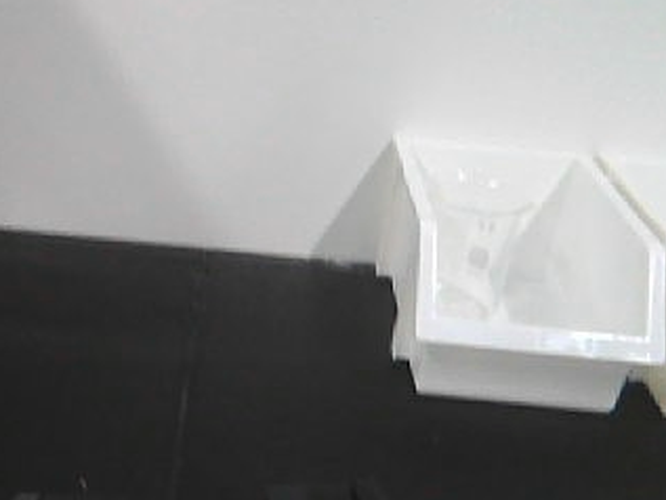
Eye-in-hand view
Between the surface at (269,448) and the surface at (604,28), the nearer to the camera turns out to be the surface at (269,448).
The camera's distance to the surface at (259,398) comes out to 664 millimeters.
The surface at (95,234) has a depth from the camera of 858 millimeters.
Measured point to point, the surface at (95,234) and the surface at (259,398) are 270 millimeters apart.
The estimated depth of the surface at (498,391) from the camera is 696 millimeters.
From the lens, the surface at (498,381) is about 691 millimeters away.
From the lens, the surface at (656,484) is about 644 millimeters away.
